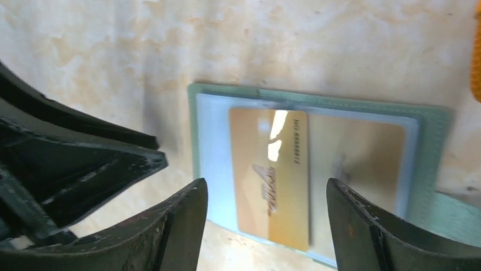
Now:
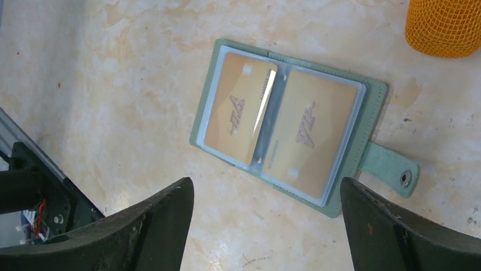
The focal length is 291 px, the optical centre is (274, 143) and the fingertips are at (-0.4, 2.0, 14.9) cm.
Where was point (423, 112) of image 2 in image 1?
out of view
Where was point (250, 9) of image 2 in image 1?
[223, 35]
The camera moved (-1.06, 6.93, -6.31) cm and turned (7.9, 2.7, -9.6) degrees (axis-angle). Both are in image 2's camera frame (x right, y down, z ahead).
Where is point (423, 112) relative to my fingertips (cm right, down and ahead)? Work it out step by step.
In image 1: out of view, so can't triangulate
Depth ≈ 18.9 cm
Right of the camera = (x - centre x) · depth / focal length = (423 - 274) · 18.9 / 291 = 9.7 cm
Down from the camera = (y - centre y) · depth / focal length = (112 - 143) · 18.9 / 291 = -2.0 cm
From the fingertips = (right, down, depth) - fingertips = (9.7, -2.0, 18.9) - (-0.4, 2.0, 14.9) = (10.1, -4.0, 4.0) cm
Is that point where the fingertips would close? no
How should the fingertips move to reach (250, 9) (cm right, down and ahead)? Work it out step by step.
In image 1: (223, 35)
Lens distortion: small
With the camera's turn undone = (223, 35) rotated by (-7.9, -2.7, 9.6) degrees = (226, 70)
Disparity in y = 70 - 9 = 61 px
Pixels from centre = 70 - 143 = -73 px
Depth = (focal length · move down - pixels from centre · move ahead) / disparity = (291 · 6.93 - (-73) · (-6.31)) / 61 = (2016.63 - 460.63) / 61 = 1556 / 61 = 25.5 cm
Right of the camera = (x - centre x) · depth / focal length = (250 - 274) · 25.5 / 291 = -2.1 cm
Down from the camera = (y - centre y) · depth / focal length = (9 - 143) · 25.5 / 291 = -11.7 cm
From the fingertips = (right, down, depth) - fingertips = (-2.1, -11.7, 25.5) - (-0.4, 2.0, 14.9) = (-1.7, -13.7, 10.6) cm
Is that point where the fingertips would close? no
